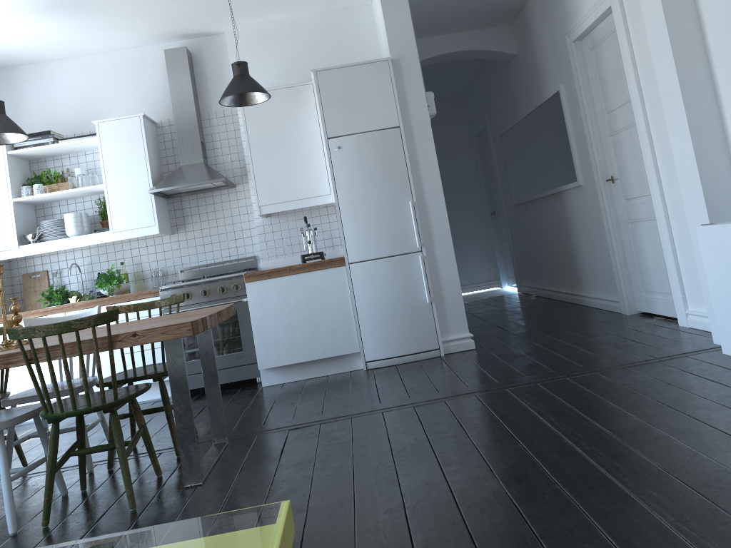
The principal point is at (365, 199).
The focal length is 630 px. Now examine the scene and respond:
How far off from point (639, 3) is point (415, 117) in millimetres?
1784

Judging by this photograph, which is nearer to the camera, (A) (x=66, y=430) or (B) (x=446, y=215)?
(A) (x=66, y=430)

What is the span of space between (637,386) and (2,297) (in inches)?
123

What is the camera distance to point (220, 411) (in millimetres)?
3370

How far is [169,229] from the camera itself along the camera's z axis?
18.4 ft

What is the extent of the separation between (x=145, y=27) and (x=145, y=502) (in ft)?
13.2

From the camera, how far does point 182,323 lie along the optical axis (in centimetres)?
267

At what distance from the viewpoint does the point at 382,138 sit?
4.92 meters

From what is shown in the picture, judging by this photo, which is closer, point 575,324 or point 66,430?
point 66,430

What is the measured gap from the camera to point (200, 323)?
2807mm

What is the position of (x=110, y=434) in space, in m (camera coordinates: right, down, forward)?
(-1.33, 1.23, 3.27)

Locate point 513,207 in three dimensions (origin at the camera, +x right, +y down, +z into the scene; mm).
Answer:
(1923, 106, 8159)

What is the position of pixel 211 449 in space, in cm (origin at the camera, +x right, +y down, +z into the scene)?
(-80, 130, 326)

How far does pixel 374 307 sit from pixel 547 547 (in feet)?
10.2

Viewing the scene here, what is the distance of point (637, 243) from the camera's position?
16.4ft

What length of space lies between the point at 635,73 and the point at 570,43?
110cm

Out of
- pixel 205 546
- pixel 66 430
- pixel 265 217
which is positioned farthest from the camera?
pixel 205 546

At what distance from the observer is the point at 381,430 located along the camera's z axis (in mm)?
3109

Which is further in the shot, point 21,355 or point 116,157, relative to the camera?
point 116,157

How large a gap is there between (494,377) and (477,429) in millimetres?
1006

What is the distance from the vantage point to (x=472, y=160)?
991 cm

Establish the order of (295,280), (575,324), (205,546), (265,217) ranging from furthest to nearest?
1. (205,546)
2. (265,217)
3. (575,324)
4. (295,280)

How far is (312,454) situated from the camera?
293 cm
